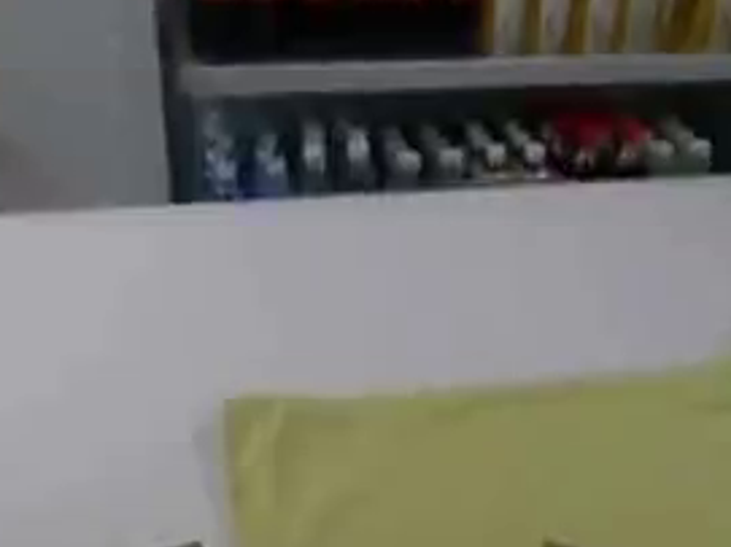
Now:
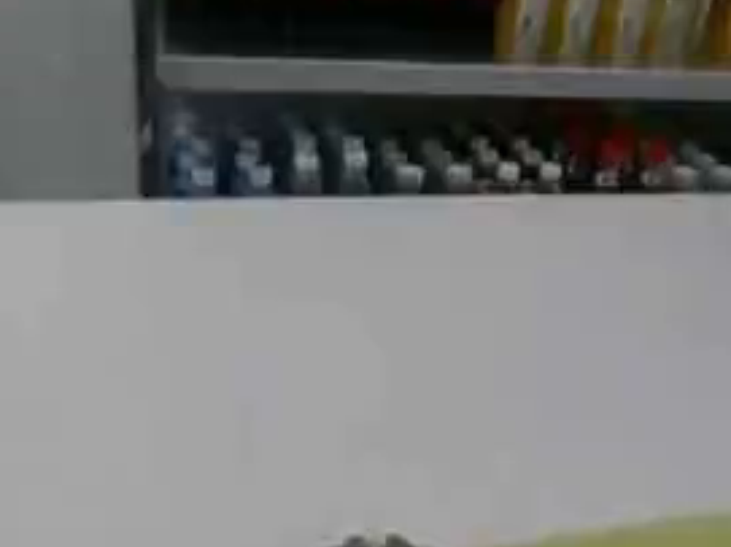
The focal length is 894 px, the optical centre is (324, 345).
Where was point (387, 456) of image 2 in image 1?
[274, 369]
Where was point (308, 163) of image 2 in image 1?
[316, 152]
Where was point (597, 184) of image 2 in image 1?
[578, 163]
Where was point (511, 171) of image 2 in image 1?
[499, 152]
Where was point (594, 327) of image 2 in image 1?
[438, 288]
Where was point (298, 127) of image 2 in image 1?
[310, 121]
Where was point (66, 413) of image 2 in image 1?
[87, 349]
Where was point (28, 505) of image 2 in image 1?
[64, 397]
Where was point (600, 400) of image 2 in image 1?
[420, 334]
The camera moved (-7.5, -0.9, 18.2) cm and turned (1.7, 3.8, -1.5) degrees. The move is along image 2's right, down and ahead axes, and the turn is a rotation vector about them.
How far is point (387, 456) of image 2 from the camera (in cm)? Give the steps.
In image 1: (274, 369)
Lens distortion: small
Corrected for the turn = (274, 369) rotated by (-1.7, -3.8, 1.5) degrees = (213, 394)
Disparity in x = 213 - 387 = -174 px
Pixels from centre = 213 - 324 = -111 px
Depth = (focal length * move right - pixels from centre * move ahead) / disparity = (894 * (-7.5) - (-111) * 18.2) / (-174) = (-6705 - (-2020.2)) / (-174) = -4684.8 / (-174) = 26.9 cm
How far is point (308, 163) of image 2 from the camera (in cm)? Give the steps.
In image 1: (316, 152)
Lens distortion: small
Corrected for the turn = (316, 152) rotated by (-1.7, -3.8, 1.5) degrees = (262, 178)
Disparity in x = 262 - 308 = -46 px
Pixels from centre = 262 - 324 = -62 px
Depth = (focal length * move right - pixels from centre * move ahead) / disparity = (894 * (-7.5) - (-62) * 18.2) / (-46) = (-6705 - (-1128.4)) / (-46) = -5576.6 / (-46) = 121.2 cm
